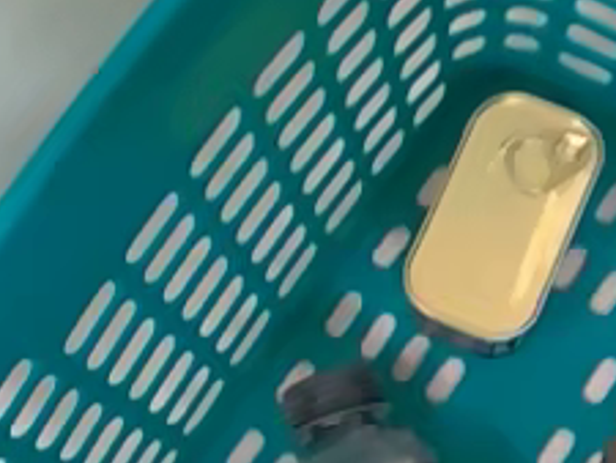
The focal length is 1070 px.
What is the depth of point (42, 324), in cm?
30.9
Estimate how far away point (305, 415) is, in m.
0.41
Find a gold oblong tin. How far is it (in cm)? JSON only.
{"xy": [491, 242], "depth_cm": 42.6}
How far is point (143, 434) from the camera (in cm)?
40.5
